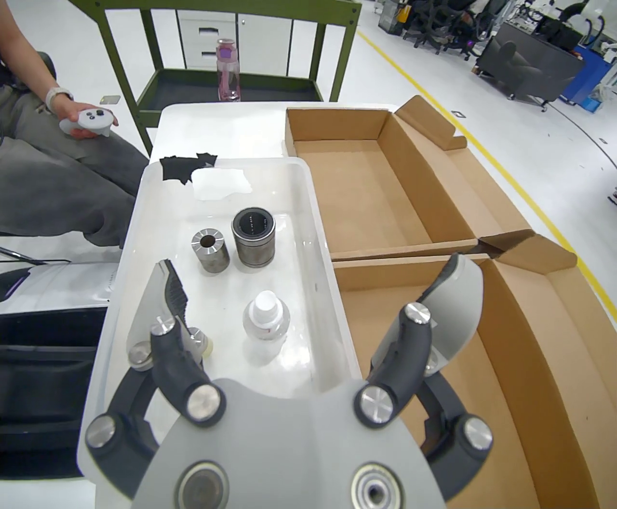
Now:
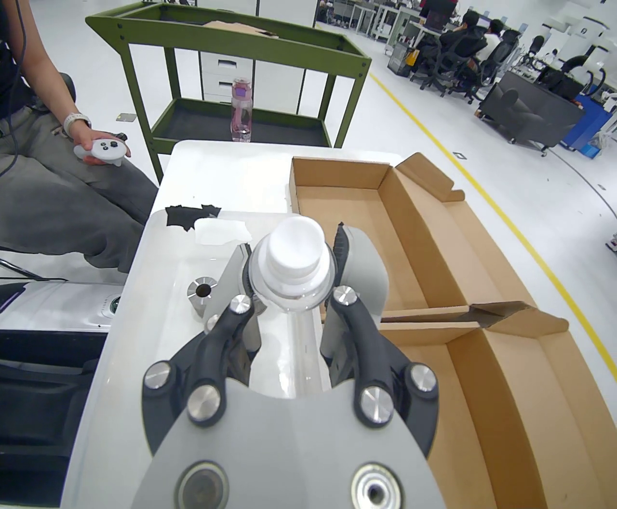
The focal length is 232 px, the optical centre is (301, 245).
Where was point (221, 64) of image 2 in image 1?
[202, 33]
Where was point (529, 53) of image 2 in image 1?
[525, 3]
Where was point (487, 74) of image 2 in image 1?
[482, 28]
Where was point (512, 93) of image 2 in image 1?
[510, 46]
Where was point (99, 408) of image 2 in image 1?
[112, 350]
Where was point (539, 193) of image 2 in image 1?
[540, 149]
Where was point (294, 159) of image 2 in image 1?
[288, 110]
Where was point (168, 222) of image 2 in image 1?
[164, 176]
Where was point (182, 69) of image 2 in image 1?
[163, 41]
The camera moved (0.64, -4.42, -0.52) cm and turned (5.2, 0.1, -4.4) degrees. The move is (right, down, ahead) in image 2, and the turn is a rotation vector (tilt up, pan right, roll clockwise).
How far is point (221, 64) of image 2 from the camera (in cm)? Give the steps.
Match in image 1: (202, 33)
Lens distortion: too large to triangulate
Depth by eye ≈ 162.6 cm
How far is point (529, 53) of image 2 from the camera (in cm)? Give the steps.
Match in image 1: (525, 3)
Lens distortion: too large to triangulate
Depth by eye ≈ 259.4 cm
